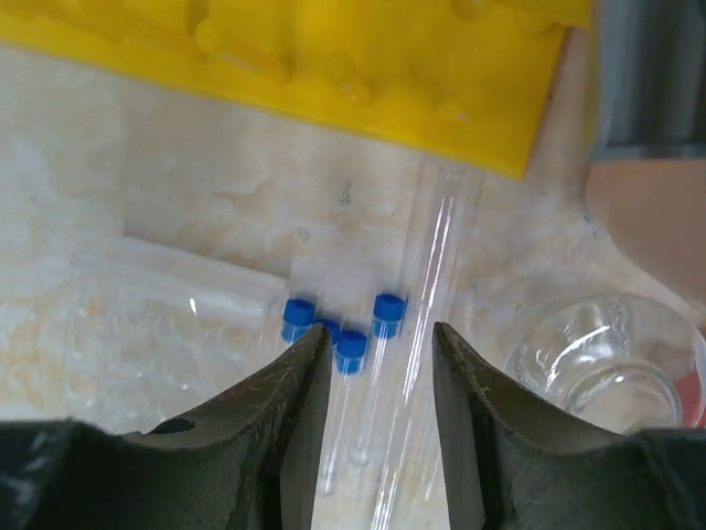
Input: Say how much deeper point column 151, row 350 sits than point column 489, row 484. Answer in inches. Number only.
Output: 6.6
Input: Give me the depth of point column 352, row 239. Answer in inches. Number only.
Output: 8.2
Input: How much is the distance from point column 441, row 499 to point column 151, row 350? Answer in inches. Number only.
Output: 6.2
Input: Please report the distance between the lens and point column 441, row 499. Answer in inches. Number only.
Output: 9.2
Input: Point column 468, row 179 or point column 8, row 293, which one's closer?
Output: point column 468, row 179
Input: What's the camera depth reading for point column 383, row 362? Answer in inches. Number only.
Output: 8.7
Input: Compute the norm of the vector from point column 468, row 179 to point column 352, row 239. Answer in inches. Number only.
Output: 2.2
